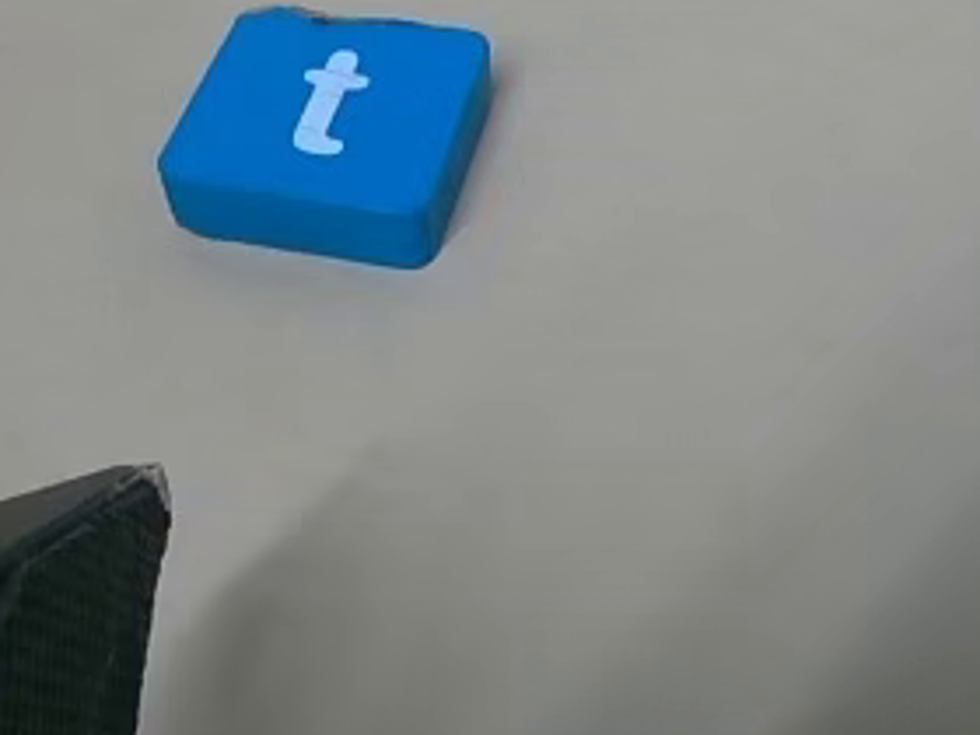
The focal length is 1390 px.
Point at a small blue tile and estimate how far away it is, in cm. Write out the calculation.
Location: (327, 138)
Edge pixels: (188, 110), (472, 155)
Apparent size = √((472 − 188)² + (155 − 110)²) = 288 px
Actual size ≈ 3.0 cm
Depth = focal length × actual size ÷ apparent size = 1390 × 3.0 ÷ 288 = 14.5 cm
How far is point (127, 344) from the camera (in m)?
0.14
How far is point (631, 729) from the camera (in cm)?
10.9
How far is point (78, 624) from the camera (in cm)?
8.1
